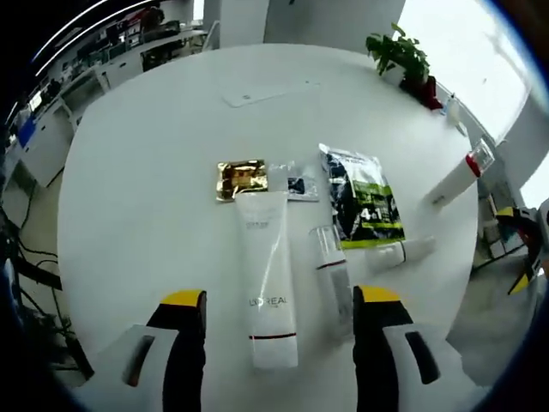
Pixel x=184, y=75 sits 400mm from the camera.
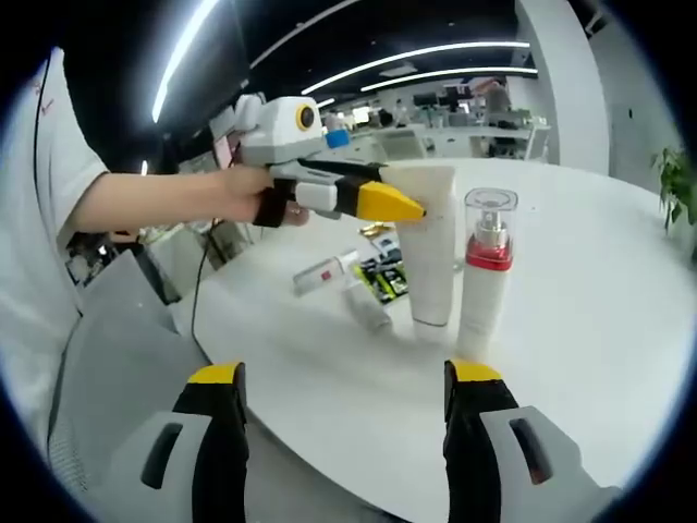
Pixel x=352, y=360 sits 251mm from the camera.
